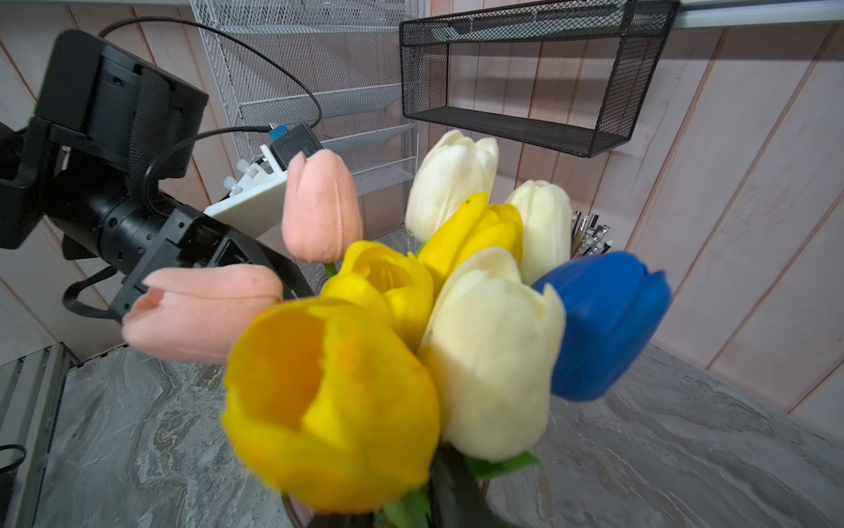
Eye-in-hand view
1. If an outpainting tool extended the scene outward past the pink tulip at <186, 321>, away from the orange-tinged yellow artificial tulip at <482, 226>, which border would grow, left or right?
Left
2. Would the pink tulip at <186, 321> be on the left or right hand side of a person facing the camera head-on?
Right
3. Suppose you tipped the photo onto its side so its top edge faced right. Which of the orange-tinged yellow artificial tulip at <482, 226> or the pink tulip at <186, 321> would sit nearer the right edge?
The orange-tinged yellow artificial tulip
